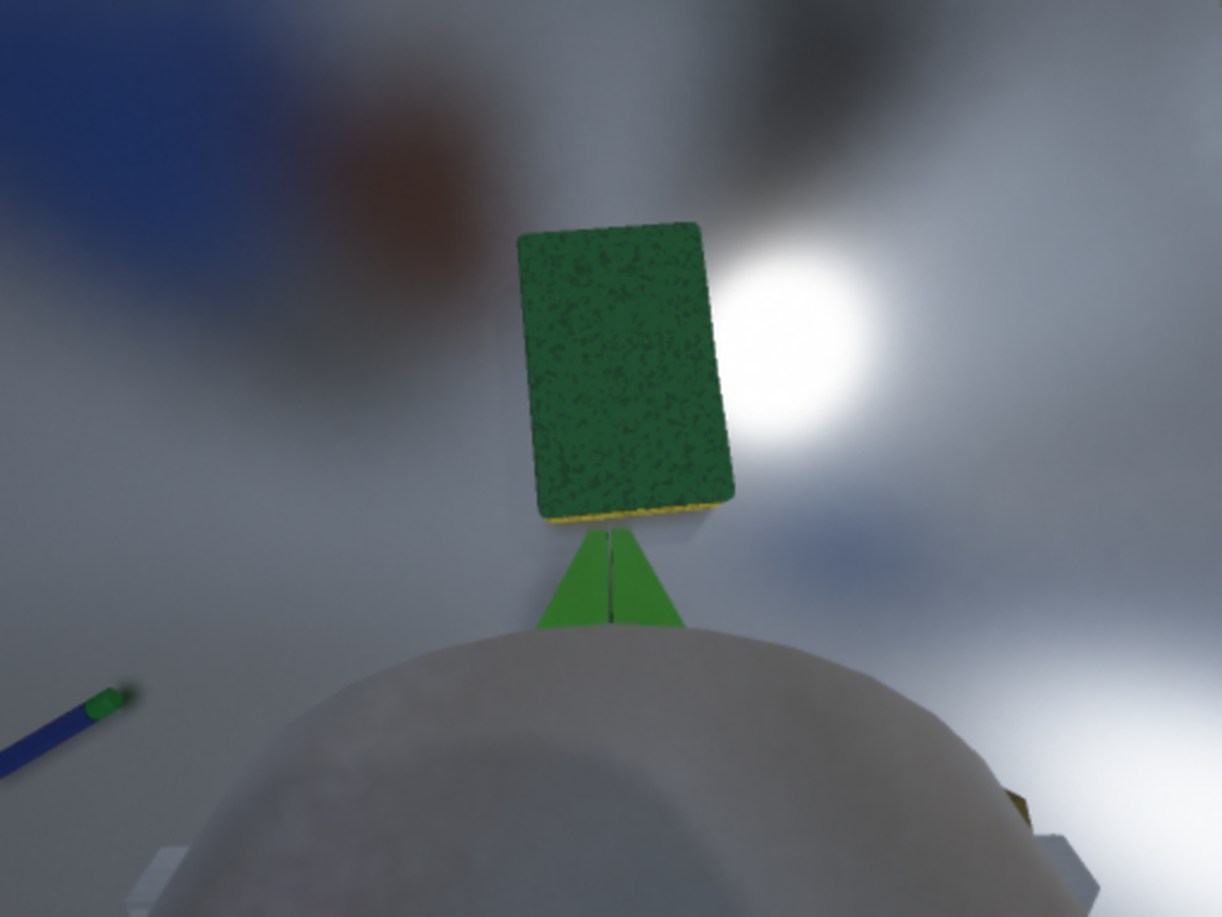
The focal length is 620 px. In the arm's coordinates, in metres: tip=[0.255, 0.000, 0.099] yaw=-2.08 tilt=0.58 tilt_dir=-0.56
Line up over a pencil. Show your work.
Pencil: pixel (60, 729)
Spot straight below the gripper: (600, 554)
Gap right in the image ~ -0.195 m
Gap up in the image ~ -0.059 m
Image right, in the arm's axes = (cos(yaw), sin(yaw)) = (cos(-2.08), sin(-2.08)) = (-0.487, -0.873)
Image up, in the arm's axes = (-sin(yaw), cos(yaw)) = (0.873, -0.487)
Move = gap right * image right + gap up * image up = -0.195 * (-0.487, -0.873) + (-0.059) * (0.873, -0.487) = (0.043, 0.199) m
New position = tip + move = (0.255, 0.000) + (0.043, 0.199) = (0.298, 0.199) m
Distance to move = sqrt(0.043**2 + 0.199**2) = 0.204 m
Lined up before moving (within 0.02 m)? 0.204 >= 0.02, so no
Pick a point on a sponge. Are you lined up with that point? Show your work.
Sponge: pixel (624, 373)
Spot straight below the gripper: (600, 554)
Gap right in the image ~ 0.009 m
Gap up in the image ~ 0.064 m
Image right, in the arm's axes = (cos(yaw), sin(yaw)) = (cos(-2.08), sin(-2.08)) = (-0.487, -0.873)
Image up, in the arm's axes = (-sin(yaw), cos(yaw)) = (0.873, -0.487)
Move = gap right * image right + gap up * image up = 0.009 * (-0.487, -0.873) + 0.064 * (0.873, -0.487) = (0.051, -0.039) m
New position = tip + move = (0.255, 0.000) + (0.051, -0.039) = (0.306, -0.039) m
Distance to move = sqrt(0.051**2 + (-0.039)**2) = 0.064 m
Lined up (within 0.02 m)? 0.064 >= 0.02, so no
